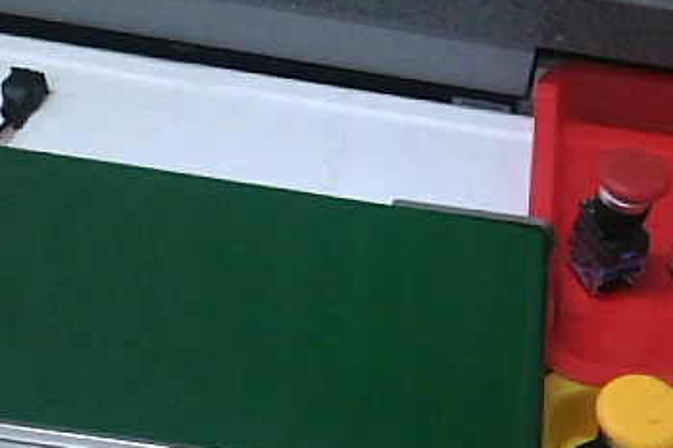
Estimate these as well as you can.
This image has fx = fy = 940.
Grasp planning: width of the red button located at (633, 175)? 35 millimetres
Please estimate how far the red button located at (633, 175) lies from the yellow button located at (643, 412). 142 millimetres
